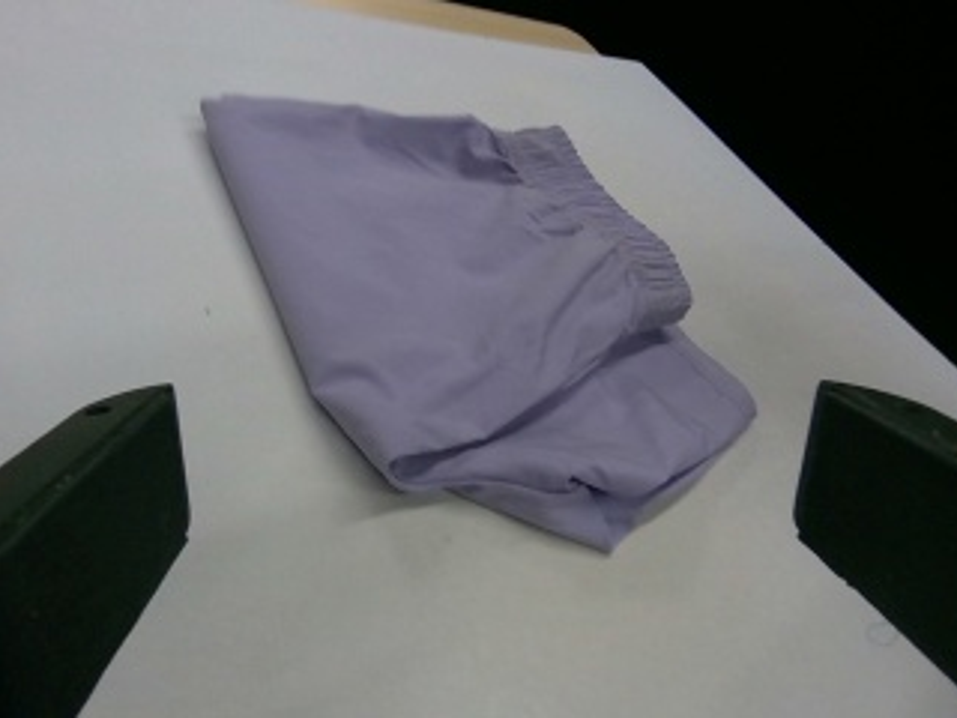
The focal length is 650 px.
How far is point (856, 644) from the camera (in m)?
0.262
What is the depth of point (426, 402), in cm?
23.3
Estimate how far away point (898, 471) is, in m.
0.074
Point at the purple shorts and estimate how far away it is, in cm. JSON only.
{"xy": [477, 306], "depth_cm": 27.8}
